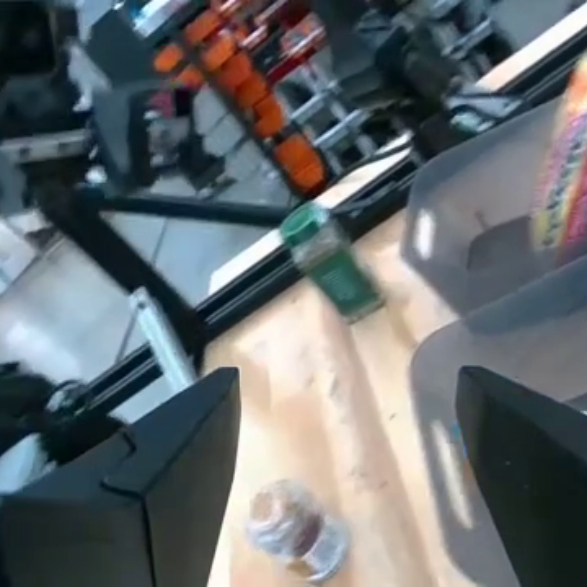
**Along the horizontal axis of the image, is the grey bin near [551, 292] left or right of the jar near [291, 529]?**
Right

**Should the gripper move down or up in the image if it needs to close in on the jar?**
Down

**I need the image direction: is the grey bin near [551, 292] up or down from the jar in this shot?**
Up

